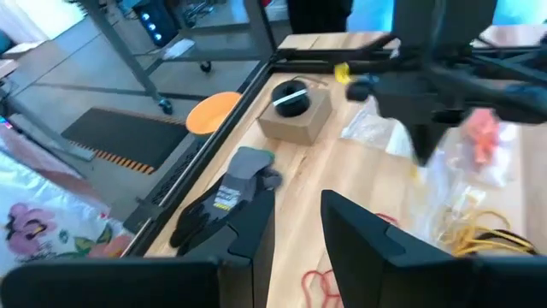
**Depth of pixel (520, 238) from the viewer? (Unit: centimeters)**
31.5 centimeters

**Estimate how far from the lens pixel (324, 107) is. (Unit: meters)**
0.523 meters

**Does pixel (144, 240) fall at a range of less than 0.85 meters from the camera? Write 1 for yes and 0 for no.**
1

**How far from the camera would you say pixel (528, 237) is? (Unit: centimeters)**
32.1 centimeters

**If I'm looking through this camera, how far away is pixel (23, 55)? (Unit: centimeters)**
465.9 centimeters

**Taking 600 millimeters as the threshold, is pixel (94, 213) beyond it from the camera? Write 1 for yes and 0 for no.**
1

